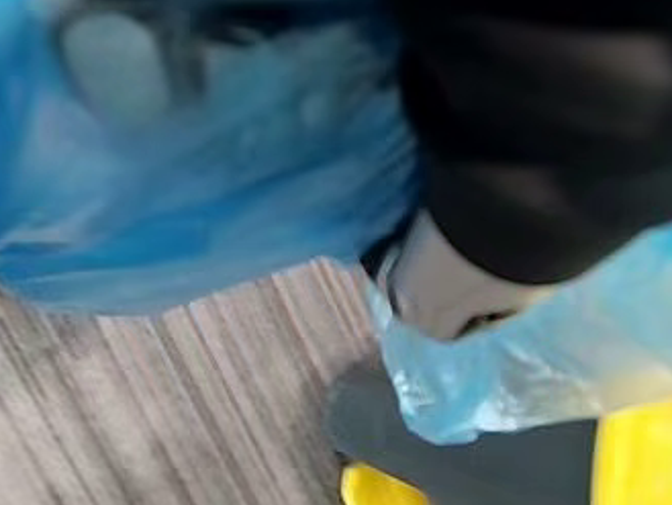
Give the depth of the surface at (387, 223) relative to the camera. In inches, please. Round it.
Roughly 4 inches.

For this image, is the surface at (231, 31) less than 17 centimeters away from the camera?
Yes

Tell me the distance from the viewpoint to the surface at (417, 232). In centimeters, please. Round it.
It's roughly 9 centimeters from the lens.

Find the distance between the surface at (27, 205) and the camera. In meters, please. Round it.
Estimated at 0.11 meters.

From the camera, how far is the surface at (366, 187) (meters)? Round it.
I'd estimate 0.10 meters.

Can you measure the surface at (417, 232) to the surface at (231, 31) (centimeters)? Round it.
I get 4 centimeters.

